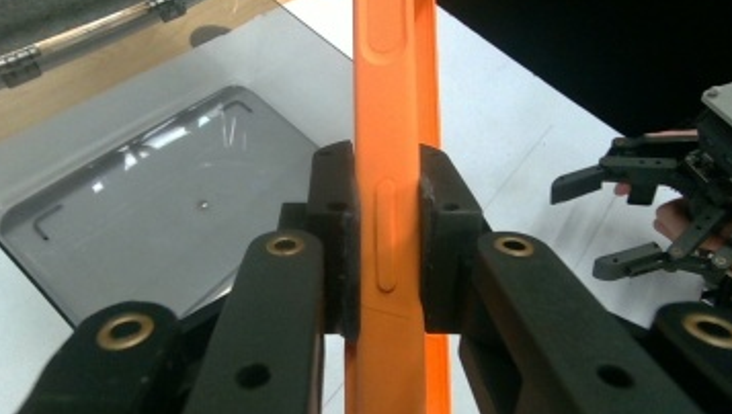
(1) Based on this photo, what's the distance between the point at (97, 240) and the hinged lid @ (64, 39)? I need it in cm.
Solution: Roughly 12.8 cm in a straight line.
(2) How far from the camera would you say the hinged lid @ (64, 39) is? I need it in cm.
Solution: 25.8 cm, roughly.
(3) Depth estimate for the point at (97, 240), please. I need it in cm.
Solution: Looks like 29.3 cm.
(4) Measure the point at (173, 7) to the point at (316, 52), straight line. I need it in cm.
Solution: Just about 10.2 cm.
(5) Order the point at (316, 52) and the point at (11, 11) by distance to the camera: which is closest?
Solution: The point at (316, 52) is closer.
